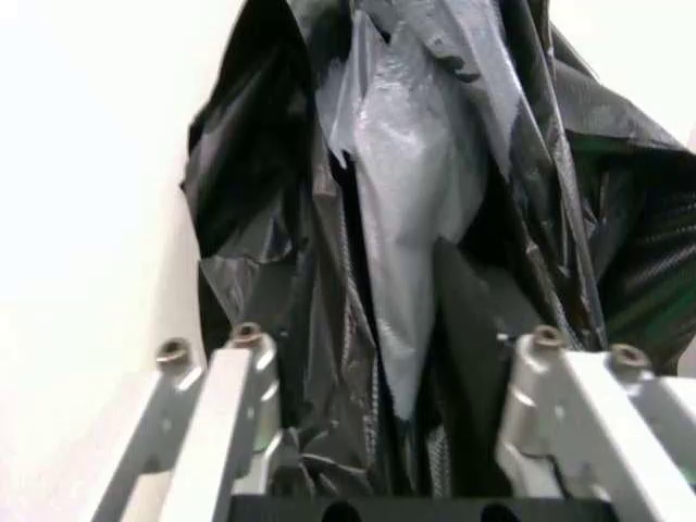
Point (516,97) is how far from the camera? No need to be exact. Approx. 12 cm.
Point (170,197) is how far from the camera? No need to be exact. Approx. 21 cm.
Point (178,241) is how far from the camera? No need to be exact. Approx. 21 cm.
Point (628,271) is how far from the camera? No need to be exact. Approx. 15 cm.
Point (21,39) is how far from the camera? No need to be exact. Approx. 17 cm.
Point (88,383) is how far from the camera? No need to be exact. Approx. 21 cm.
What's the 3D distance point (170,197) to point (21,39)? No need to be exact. Approx. 8 cm.
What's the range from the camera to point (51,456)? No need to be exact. Approx. 20 cm.
